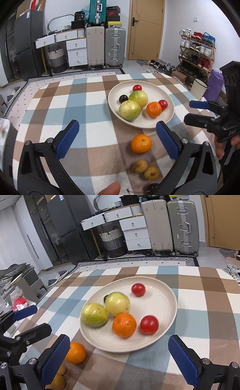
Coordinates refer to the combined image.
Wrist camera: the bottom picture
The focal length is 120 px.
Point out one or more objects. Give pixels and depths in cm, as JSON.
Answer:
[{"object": "white plate", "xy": [164, 304], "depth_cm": 22.8}]

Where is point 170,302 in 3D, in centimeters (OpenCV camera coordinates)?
(9.7, 1.9, 21.5)

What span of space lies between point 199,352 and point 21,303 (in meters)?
0.90

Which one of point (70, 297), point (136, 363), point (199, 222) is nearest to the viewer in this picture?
point (136, 363)

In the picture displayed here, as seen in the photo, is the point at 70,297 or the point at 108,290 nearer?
the point at 108,290

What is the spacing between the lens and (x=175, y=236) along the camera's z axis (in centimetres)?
124.7

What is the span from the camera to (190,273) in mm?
293

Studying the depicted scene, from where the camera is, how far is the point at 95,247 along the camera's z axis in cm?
201.0

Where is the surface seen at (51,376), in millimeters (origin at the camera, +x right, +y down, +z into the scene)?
(-50, 58, 59)

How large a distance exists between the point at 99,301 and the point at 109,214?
5.073 ft

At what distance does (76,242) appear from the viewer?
1.86 metres

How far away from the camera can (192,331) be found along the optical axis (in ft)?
0.56

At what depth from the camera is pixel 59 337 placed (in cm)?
9.5

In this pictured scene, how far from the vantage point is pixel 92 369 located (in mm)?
166

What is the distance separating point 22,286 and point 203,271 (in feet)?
4.86

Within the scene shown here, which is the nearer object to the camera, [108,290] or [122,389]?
[122,389]

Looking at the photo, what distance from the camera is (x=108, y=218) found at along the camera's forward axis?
4.660ft

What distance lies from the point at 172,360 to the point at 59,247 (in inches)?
106.33
